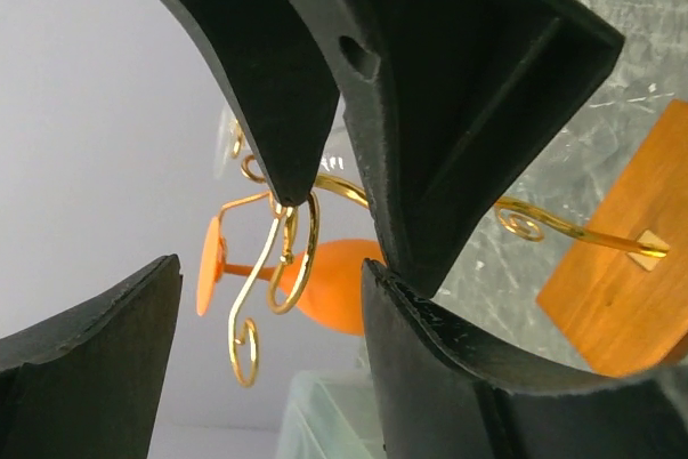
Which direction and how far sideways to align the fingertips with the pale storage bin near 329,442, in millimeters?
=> right: 40 mm
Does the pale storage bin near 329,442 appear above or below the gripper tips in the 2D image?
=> below
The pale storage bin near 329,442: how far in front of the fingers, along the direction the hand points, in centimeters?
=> around 3.2 cm
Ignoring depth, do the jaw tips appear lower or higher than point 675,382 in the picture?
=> higher
